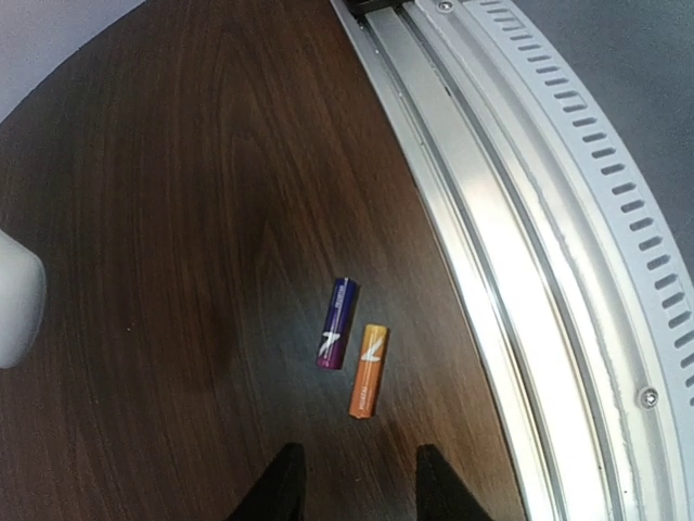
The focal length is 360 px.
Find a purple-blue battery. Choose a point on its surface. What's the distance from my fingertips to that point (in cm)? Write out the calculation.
Where the fingertips would meet: at (360, 460), depth ≈ 9.3 cm
Purple-blue battery: at (336, 330), depth ≈ 16.8 cm
Forward = object depth − fingertip depth = 16.8 − 9.3 = 7.5 cm
Right of the fingertips ≈ -1.0 cm
Down from the fingertips ≈ -2.6 cm
Distance = √(forward² + right² + down²) = √(7.5² + (-1.0)² + (-2.6)²) = 8.0 cm
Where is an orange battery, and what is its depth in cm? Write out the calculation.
Position in the image: (370, 371)
Opposite edges: (360, 418), (378, 325)
Span in the image = √((378 − 360)² + (418 − 325)²) = 95 px
True span ≈ 4.4 cm
Depth = focal length × true span ÷ span in the image = 360 × 4.4 ÷ 95 = 16.7 cm
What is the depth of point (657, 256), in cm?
14.8
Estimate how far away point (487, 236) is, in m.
0.17
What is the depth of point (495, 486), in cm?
14.3
